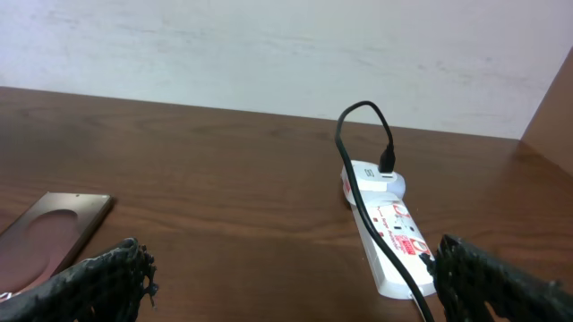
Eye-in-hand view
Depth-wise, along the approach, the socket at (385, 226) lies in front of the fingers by 17.7 cm.
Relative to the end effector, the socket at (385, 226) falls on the right.
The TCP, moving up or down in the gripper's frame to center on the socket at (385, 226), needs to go 12.0 cm down.
